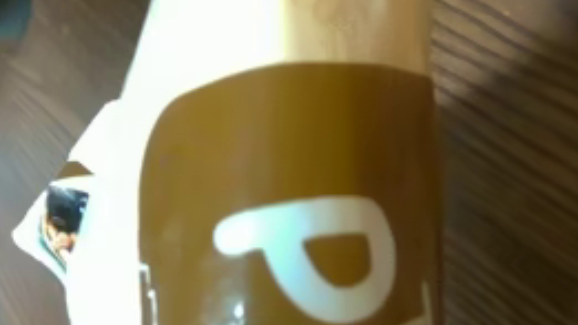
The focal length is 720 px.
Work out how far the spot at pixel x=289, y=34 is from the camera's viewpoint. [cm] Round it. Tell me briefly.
From the viewpoint of this photo, the spot at pixel x=289, y=34 is 6 cm away.

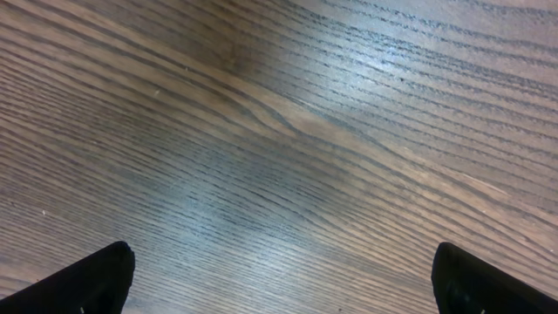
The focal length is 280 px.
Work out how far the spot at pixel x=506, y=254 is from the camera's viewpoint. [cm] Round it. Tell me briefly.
From the viewpoint of this photo, the spot at pixel x=506, y=254 is 18 cm away.

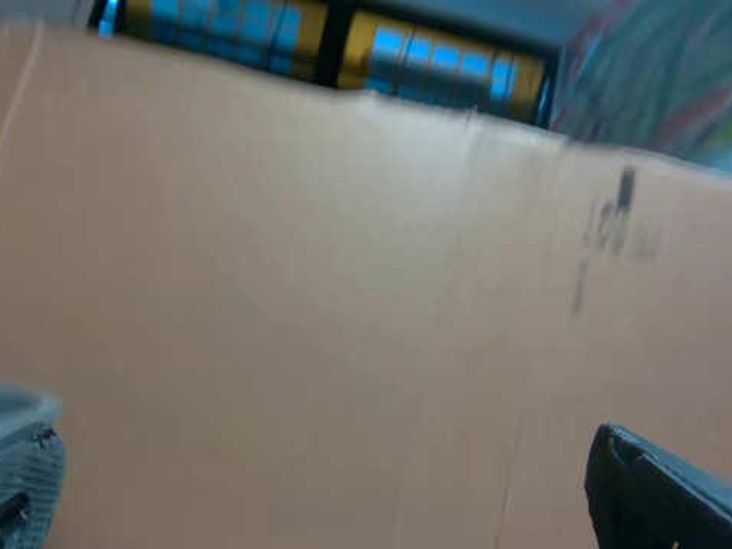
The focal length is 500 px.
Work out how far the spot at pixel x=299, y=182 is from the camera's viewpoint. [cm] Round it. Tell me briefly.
From the viewpoint of this photo, the spot at pixel x=299, y=182 is 70 cm away.

